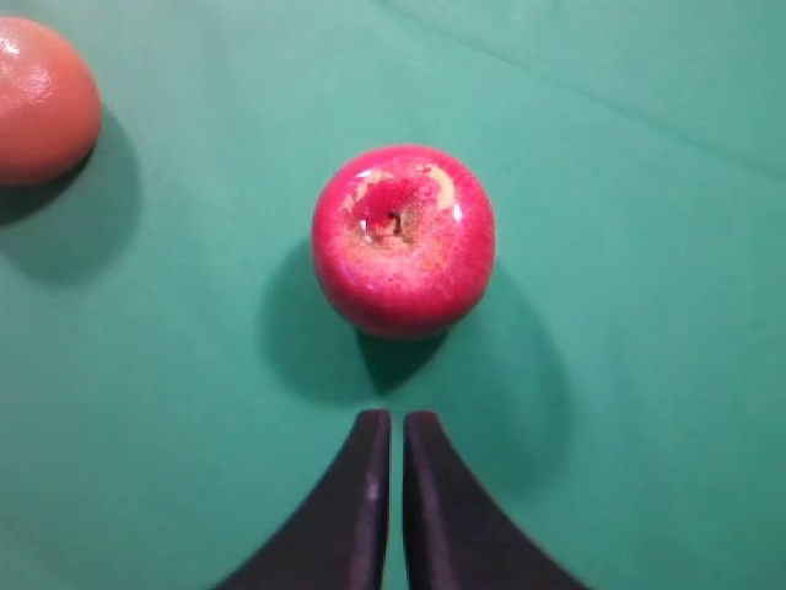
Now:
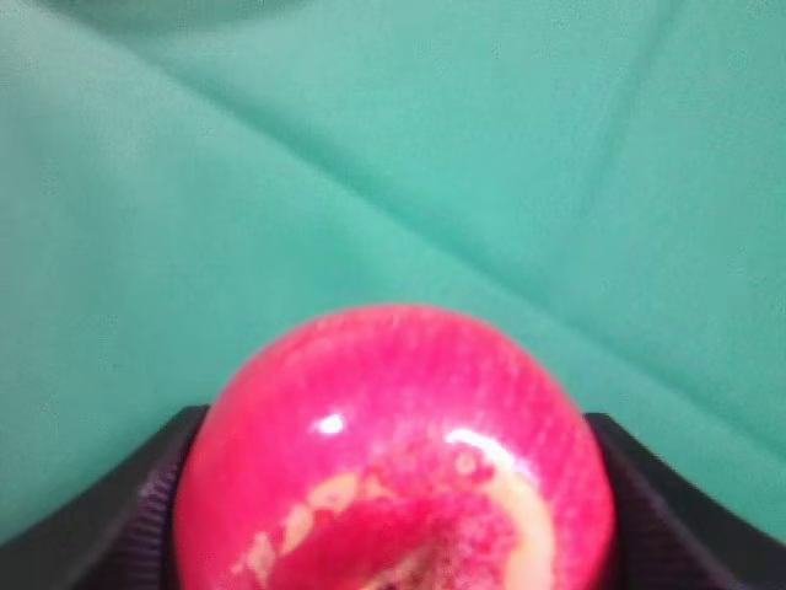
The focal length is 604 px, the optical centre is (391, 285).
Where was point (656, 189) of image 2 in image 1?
out of view
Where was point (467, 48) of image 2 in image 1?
out of view
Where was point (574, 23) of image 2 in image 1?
out of view
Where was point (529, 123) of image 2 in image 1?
out of view
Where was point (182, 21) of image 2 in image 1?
out of view
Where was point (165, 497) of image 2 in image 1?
on the gripper
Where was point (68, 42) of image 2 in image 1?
out of view
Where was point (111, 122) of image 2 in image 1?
out of view
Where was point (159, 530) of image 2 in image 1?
on the gripper
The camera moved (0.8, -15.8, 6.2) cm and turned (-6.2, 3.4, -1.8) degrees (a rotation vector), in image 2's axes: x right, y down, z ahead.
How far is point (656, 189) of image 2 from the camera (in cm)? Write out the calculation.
In image 1: out of view, so can't triangulate
Estimated depth: about 23.6 cm
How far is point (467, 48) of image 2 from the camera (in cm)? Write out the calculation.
In image 1: out of view, so can't triangulate
Estimated depth: about 23.4 cm
